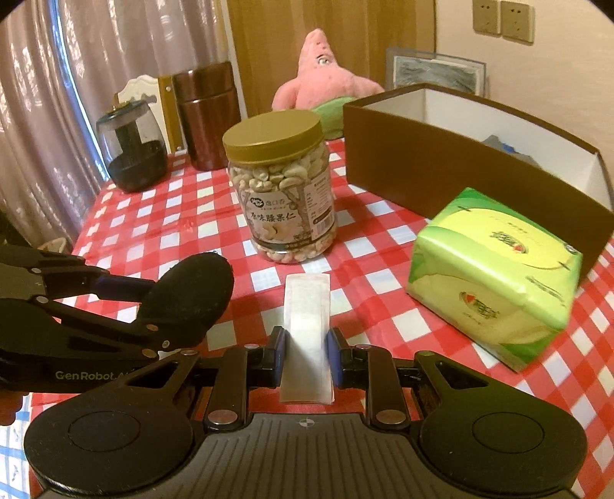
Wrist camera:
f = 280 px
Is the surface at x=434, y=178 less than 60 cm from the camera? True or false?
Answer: True.
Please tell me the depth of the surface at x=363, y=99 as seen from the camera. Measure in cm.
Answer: Roughly 33.7 cm.
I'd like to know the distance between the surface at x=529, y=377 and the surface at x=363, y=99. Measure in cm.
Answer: Roughly 37.6 cm.
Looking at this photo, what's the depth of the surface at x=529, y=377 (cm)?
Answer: Roughly 17.7 cm.
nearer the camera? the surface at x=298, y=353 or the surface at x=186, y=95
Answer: The surface at x=298, y=353.
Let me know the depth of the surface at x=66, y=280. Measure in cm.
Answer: Roughly 13.6 cm.
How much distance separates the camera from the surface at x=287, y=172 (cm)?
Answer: Roughly 23.4 cm.
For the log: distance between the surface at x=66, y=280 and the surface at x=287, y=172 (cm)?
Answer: Roughly 19.0 cm.
